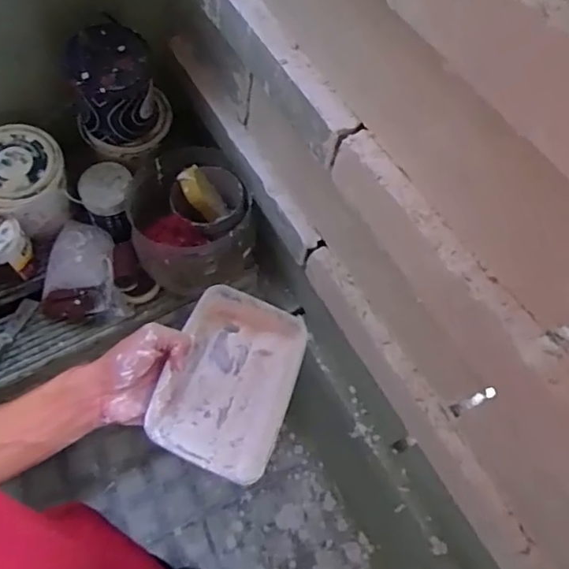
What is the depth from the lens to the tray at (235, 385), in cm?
53.2
